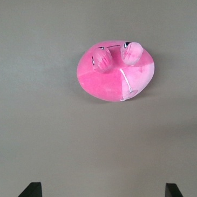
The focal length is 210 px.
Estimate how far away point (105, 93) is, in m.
0.500
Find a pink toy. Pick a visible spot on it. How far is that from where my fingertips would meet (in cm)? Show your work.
Where the fingertips would meet: pixel (103, 195), depth ≈ 16.4 cm
Pink toy: pixel (115, 74), depth ≈ 45.8 cm
Forward = object depth - fingertip depth = 45.8 - 16.4 = 29.4 cm
Right of the fingertips ≈ 0.7 cm
Down from the fingertips ≈ -15.5 cm
Straight-line distance = sqrt(forward^2 + right^2 + down^2) = sqrt(29.4^2 + 0.7^2 + (-15.5)^2) = 33.2 cm
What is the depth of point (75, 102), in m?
0.612
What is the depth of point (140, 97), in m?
0.604
